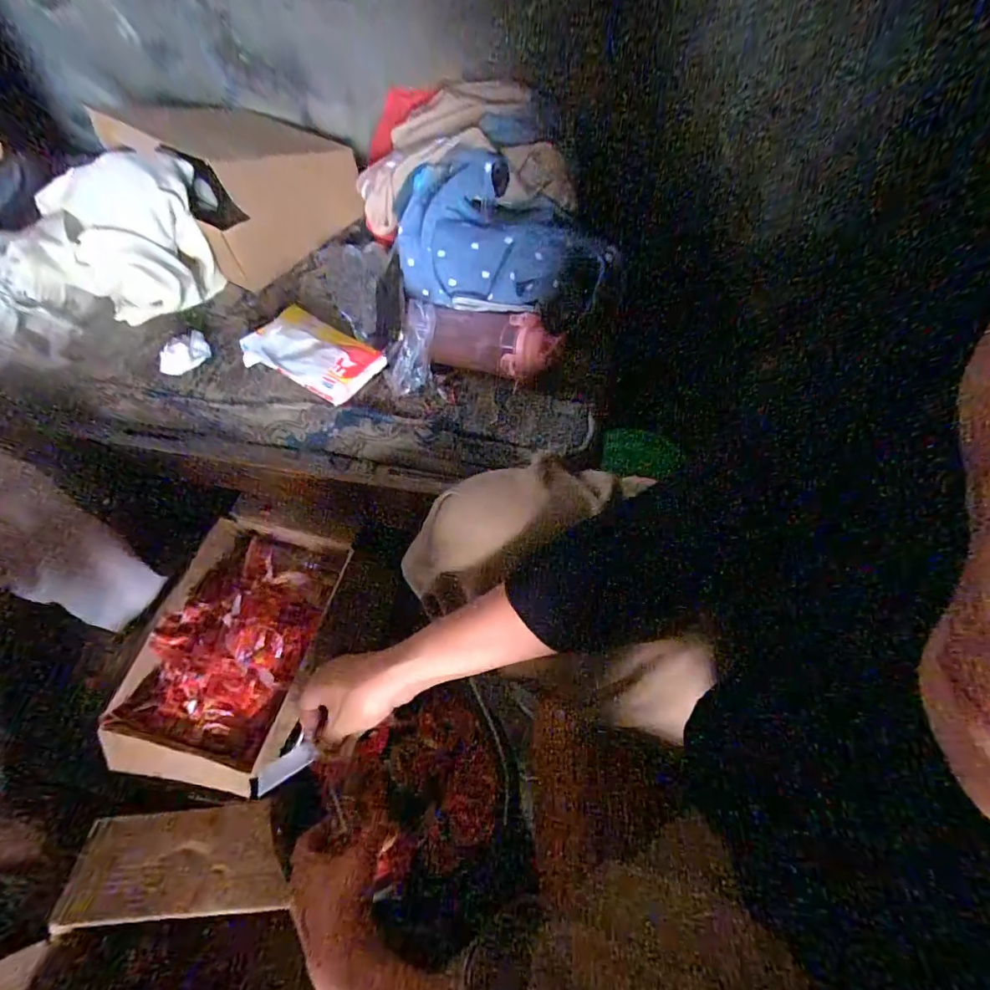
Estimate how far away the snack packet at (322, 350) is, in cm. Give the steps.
Opposite edges: (257, 329), (363, 387)
Physical size ≈ 15.9 cm
Size in pixels = sqrt((363 - 257)^2 + (387 - 329)^2) = 121 px
Focal length ≈ 480 px
Distance from the camera = focal length * physical size / size in pixels = 480 * 15.9 / 121 = 63.1 cm
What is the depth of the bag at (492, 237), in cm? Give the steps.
Opposite edges: (394, 247), (613, 248)
Physical size ≈ 28.4 cm
Size in pixels = sqrt((613 - 394)^2 + (248 - 247)^2) = 219 px
Distance from the camera = focal length * physical size / size in pixels = 480 * 28.4 / 219 = 62.2 cm
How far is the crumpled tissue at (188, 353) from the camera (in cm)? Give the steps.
Opposite edges: (159, 368), (210, 346)
Physical size ≈ 7.8 cm
Size in pixels = sqrt((210 - 159)^2 + (368 - 346)^2) = 56 px
Distance from the camera = focal length * physical size / size in pixels = 480 * 7.8 / 56 = 66.9 cm
